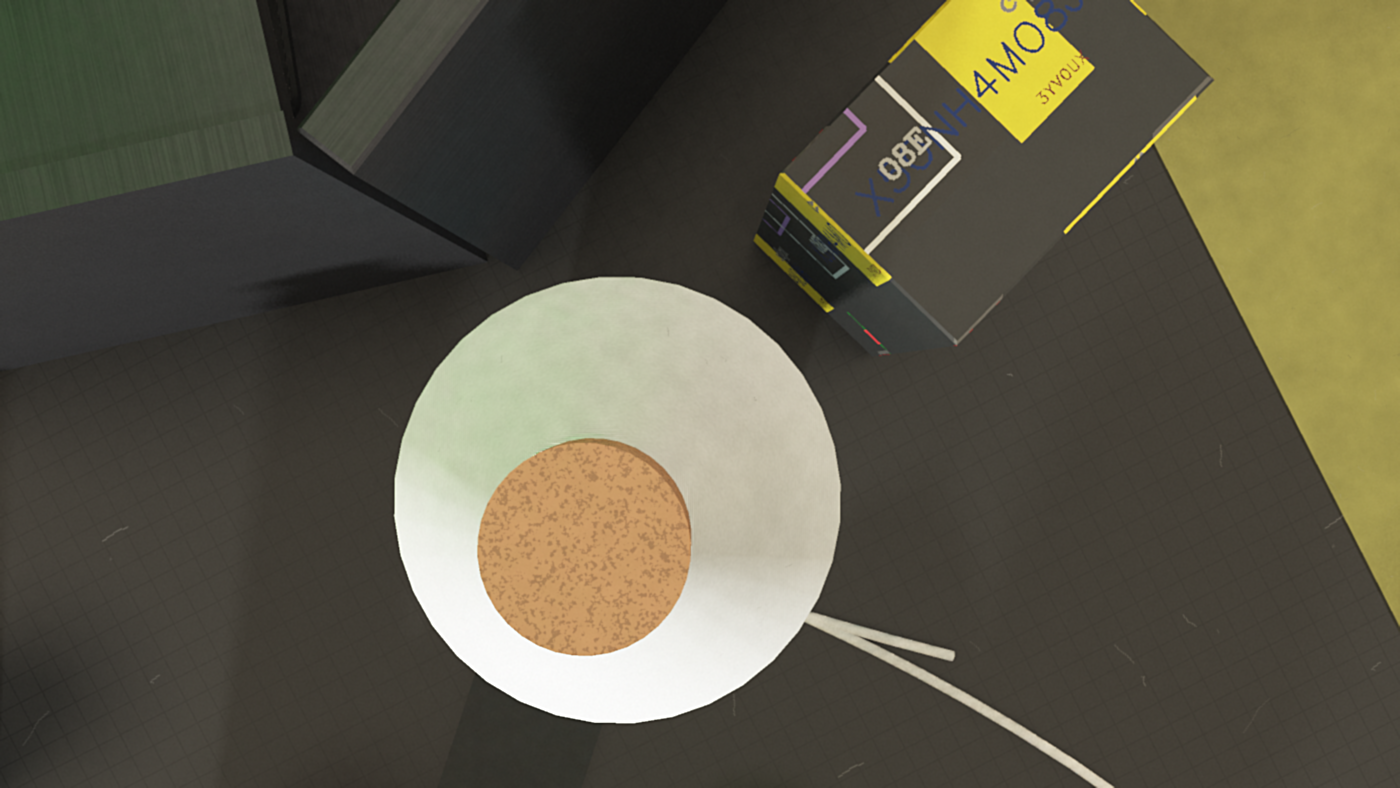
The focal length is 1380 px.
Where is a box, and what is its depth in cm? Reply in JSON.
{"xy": [971, 162], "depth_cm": 33.6}
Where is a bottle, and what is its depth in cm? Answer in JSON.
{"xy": [617, 499], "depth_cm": 19.3}
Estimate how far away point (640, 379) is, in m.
0.23
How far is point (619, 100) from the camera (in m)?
0.45
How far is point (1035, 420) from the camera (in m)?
0.50
